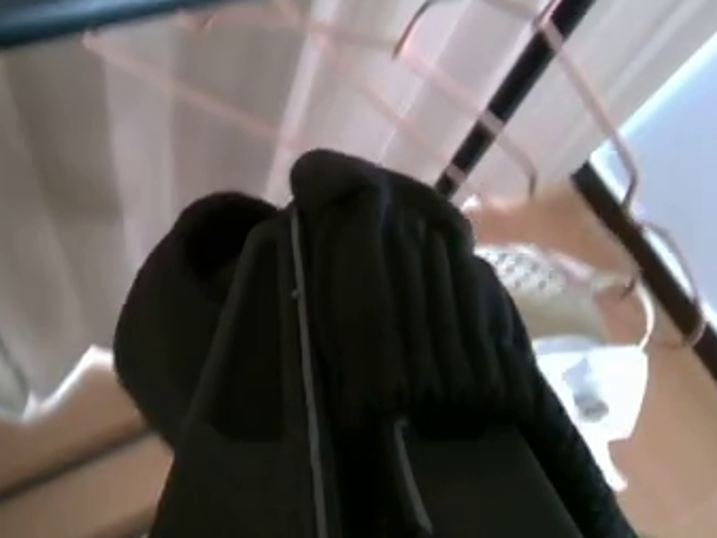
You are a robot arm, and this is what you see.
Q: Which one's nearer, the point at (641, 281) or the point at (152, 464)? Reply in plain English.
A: Should be the point at (152, 464).
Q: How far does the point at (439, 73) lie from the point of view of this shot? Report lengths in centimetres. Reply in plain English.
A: The depth is 106.3 centimetres.
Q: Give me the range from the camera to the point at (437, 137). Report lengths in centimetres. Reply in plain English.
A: Close to 125.2 centimetres.
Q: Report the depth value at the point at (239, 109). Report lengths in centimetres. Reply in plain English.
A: 86.6 centimetres or so.
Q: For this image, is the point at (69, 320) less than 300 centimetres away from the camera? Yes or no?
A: yes
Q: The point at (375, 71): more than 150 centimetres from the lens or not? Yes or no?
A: no
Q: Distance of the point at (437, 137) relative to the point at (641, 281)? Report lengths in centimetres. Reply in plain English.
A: Close to 85.3 centimetres.
